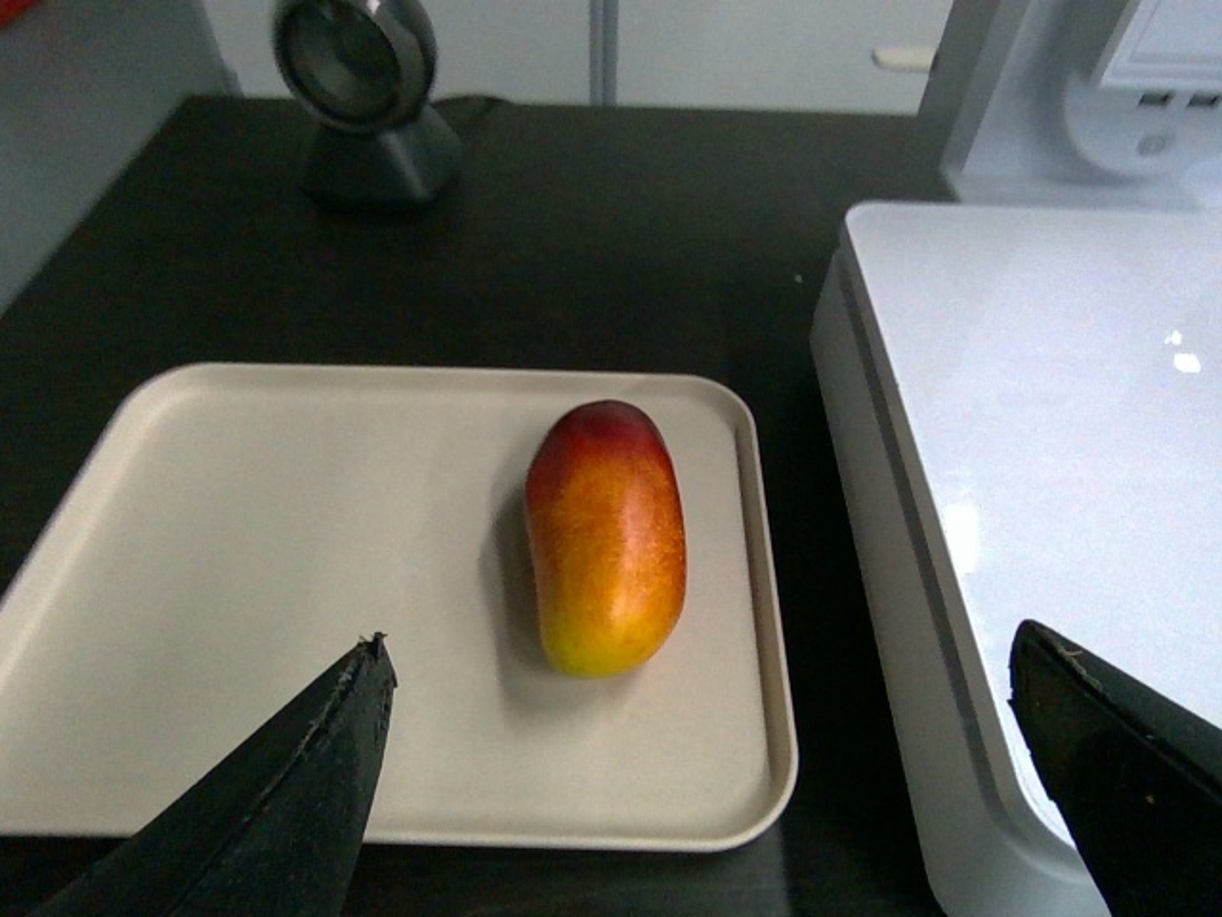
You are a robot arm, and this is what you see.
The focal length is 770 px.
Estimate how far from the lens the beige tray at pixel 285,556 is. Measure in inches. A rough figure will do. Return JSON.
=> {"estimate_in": 13}
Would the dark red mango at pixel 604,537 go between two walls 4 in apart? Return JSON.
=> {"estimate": true}
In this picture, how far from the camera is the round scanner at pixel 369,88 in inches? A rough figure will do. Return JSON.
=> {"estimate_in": 18}
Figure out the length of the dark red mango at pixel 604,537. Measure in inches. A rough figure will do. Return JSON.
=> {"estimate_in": 4}
